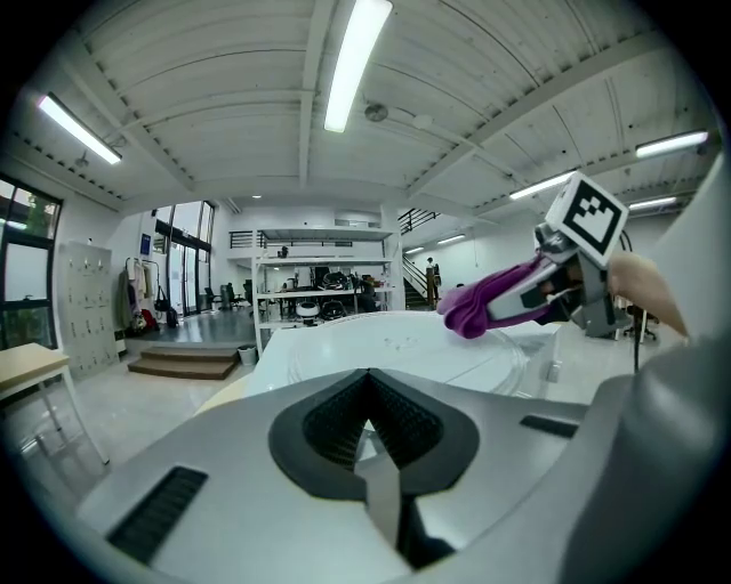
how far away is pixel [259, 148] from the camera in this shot 1.65 meters.
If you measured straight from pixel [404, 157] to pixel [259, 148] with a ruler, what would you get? 1.97 meters or so.
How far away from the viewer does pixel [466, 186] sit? Somewhere near 2.72 meters.
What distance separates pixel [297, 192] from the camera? About 2.53 meters from the camera.
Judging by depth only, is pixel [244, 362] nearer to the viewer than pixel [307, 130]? nope
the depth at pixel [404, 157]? It's 2.11 meters away.
